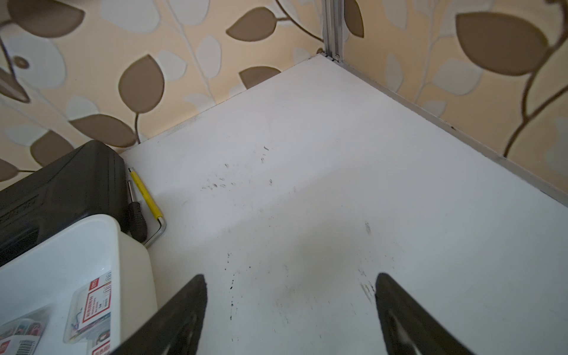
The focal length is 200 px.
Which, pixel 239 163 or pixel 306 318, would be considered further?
pixel 239 163

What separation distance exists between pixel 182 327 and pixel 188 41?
46.7 cm

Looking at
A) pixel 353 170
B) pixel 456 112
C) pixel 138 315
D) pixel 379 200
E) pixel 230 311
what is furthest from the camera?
pixel 456 112

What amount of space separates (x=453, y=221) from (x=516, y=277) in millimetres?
58

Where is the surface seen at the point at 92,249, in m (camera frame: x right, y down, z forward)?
(-0.236, 0.085, 0.238)

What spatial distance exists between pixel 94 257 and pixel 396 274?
34.8 cm

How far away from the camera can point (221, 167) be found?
34.0cm

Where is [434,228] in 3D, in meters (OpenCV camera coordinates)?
(0.155, 0.054, 0.211)

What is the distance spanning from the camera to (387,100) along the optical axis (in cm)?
33.8

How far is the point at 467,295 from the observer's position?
0.568 feet

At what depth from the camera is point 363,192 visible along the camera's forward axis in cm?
25.4

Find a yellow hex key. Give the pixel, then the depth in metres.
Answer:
[144, 192], 0.333 metres

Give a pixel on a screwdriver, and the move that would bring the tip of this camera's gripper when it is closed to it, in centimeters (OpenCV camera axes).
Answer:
(136, 218), offset (-22.7, 1.1, 19.9)

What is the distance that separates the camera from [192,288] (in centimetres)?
8.5

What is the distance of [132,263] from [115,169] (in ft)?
0.713

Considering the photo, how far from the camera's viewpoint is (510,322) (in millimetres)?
158

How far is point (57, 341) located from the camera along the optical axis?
0.223m

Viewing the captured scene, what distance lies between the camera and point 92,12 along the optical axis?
1.038ft

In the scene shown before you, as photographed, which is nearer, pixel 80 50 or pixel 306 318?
pixel 306 318
